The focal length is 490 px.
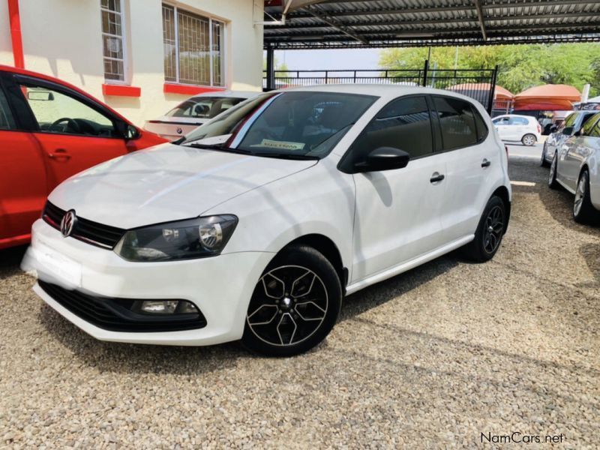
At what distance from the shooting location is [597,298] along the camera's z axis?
4133mm

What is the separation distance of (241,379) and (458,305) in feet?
6.44

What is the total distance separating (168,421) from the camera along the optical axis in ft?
7.80

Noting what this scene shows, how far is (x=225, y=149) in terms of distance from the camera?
352 cm

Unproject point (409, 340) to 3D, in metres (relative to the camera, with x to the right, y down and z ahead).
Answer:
(0.73, 0.77, 3.26)

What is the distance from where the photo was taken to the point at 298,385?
8.89ft

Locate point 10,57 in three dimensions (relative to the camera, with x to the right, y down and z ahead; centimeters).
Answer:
(-395, -228, 665)

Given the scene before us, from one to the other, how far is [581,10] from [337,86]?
11037 mm

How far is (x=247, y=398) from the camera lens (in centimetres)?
258

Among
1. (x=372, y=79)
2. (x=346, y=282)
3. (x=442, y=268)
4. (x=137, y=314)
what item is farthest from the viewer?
(x=372, y=79)

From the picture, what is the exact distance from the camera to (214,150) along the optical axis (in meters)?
3.54

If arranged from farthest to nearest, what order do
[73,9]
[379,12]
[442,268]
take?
[379,12] → [73,9] → [442,268]

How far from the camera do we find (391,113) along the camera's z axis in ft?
11.9

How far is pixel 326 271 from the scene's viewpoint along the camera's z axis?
9.62ft

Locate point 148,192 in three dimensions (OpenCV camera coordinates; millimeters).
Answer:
(-841, -182, 2717)

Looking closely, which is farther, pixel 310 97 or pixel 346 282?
pixel 310 97

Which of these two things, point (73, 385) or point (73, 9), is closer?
point (73, 385)

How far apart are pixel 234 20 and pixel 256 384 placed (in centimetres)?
1042

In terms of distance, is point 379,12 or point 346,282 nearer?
point 346,282

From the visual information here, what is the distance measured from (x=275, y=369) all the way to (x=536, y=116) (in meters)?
45.0

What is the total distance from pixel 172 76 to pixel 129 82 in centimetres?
149

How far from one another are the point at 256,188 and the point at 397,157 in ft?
3.26

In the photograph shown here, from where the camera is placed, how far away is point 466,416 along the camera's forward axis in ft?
8.25
